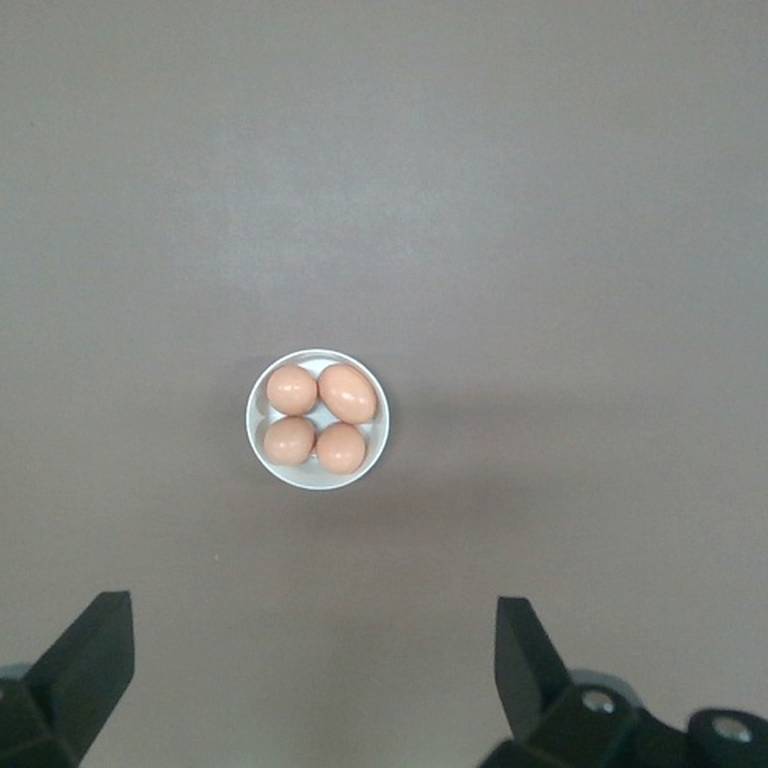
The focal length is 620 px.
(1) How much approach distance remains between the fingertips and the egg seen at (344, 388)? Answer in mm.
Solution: around 354 millimeters
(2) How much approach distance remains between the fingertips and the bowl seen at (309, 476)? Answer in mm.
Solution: around 362 millimeters
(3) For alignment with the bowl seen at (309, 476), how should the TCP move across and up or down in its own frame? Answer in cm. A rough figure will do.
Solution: left: 3 centimeters / down: 6 centimeters
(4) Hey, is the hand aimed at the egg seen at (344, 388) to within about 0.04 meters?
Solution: yes
